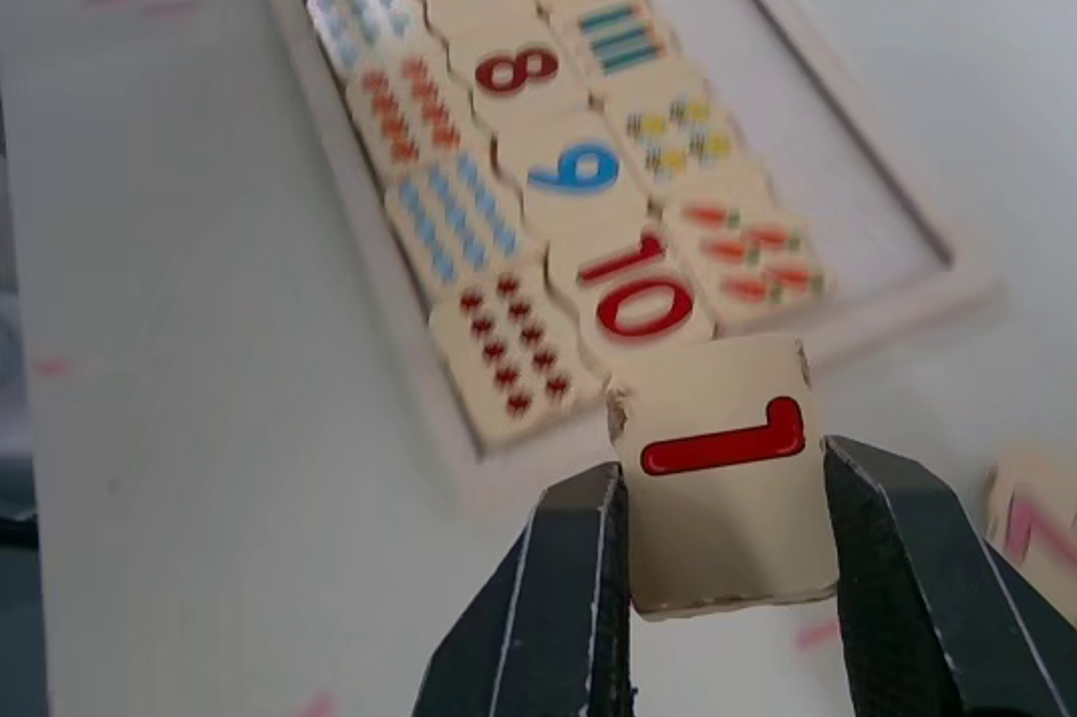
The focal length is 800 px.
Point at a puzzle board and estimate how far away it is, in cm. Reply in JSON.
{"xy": [669, 85], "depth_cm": 19.9}
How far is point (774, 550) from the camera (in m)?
0.094
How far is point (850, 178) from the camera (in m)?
0.190
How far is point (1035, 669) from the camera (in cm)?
6.1
